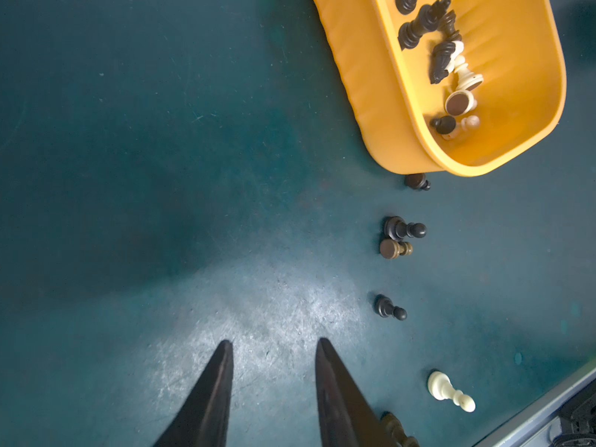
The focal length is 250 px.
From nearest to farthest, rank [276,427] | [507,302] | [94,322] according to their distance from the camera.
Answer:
[94,322], [276,427], [507,302]

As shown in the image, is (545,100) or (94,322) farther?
(545,100)

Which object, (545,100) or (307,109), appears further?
(545,100)

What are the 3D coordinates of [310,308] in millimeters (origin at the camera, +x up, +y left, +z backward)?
(-60, -8, -194)

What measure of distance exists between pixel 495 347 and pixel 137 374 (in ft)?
1.077

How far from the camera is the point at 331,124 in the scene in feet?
0.668

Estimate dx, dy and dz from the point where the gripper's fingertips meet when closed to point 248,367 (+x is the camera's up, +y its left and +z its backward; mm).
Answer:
(-45, 25, -78)

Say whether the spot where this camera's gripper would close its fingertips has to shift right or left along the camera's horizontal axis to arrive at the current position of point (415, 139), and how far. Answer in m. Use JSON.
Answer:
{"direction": "right", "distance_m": 0.082}

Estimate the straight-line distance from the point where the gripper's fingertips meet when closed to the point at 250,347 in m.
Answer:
0.089

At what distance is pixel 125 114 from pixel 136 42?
4.5 cm

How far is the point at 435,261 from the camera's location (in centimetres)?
24.7

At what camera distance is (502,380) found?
28.3 centimetres

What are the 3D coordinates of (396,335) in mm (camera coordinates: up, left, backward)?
(-90, -84, -228)

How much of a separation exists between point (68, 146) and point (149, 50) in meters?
0.075

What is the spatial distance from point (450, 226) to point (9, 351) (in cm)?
33.4

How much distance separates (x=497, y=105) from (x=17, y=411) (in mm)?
399

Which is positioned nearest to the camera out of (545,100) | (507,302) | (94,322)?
(94,322)

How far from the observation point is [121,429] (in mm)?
142

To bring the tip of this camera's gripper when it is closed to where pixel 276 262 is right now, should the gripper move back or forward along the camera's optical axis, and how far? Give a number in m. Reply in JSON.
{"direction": "forward", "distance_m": 0.088}

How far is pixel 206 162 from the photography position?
0.164 meters

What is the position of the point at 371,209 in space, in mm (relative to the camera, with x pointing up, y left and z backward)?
(11, -61, -219)

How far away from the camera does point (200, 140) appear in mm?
162

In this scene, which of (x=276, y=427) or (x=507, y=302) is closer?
(x=276, y=427)

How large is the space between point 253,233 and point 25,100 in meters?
0.149

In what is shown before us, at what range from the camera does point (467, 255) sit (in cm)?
26.5

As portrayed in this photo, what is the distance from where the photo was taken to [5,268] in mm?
119

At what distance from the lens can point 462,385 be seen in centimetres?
26.0
